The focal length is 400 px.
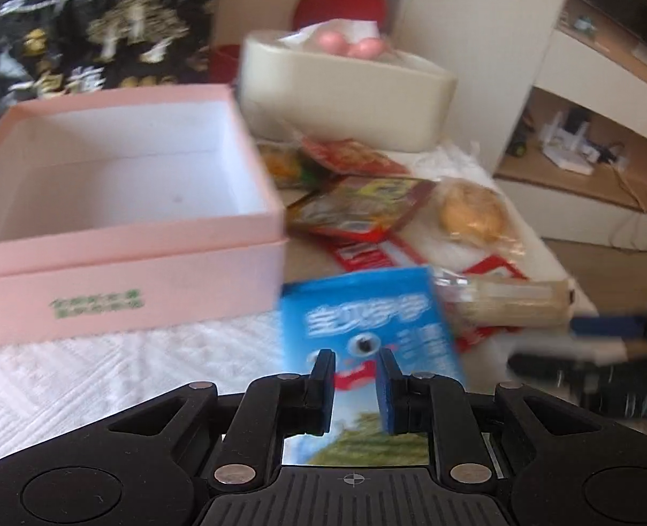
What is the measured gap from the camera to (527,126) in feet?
3.894

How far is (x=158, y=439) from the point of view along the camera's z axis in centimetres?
6.9

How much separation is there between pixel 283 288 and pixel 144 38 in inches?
11.19

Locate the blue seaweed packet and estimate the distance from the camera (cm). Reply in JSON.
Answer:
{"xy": [367, 320], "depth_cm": 20.6}

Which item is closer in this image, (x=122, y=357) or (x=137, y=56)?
(x=122, y=357)

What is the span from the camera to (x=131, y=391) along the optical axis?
17.2cm

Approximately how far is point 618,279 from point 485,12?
46.82 inches

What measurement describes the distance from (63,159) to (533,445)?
369 mm

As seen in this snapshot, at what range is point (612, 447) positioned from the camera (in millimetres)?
57

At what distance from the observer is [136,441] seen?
67mm

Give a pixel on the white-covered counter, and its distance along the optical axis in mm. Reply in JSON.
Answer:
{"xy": [84, 390], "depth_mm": 165}

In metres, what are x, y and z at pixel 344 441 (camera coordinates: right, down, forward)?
(0.008, 0.077, 0.161)

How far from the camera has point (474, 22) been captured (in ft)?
2.717

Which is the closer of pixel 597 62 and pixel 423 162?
pixel 423 162

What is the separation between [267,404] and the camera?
3.30 inches

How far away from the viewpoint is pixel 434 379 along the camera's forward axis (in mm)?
97

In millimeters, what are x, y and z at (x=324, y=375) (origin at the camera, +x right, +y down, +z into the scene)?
(0, 31, 106)

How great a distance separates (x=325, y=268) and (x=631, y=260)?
1855mm

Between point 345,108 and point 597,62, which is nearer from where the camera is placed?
point 345,108
